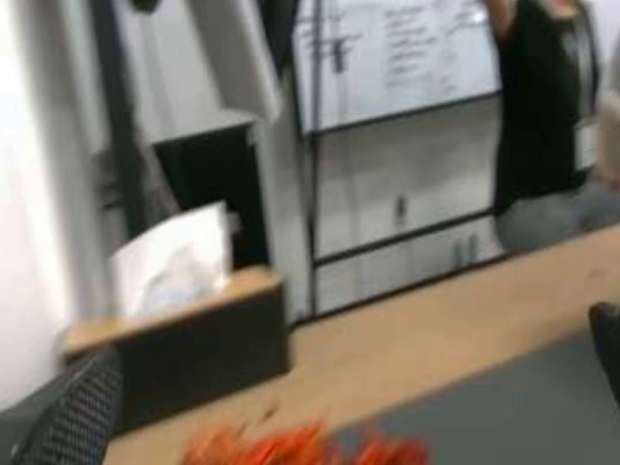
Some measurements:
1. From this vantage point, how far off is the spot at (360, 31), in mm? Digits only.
2624
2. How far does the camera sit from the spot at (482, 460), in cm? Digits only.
43.2
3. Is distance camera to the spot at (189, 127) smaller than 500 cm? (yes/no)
Yes.
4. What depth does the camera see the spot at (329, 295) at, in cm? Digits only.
295.2
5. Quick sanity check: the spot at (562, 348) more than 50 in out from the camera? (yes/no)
No.
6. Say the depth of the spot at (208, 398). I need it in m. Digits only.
0.579
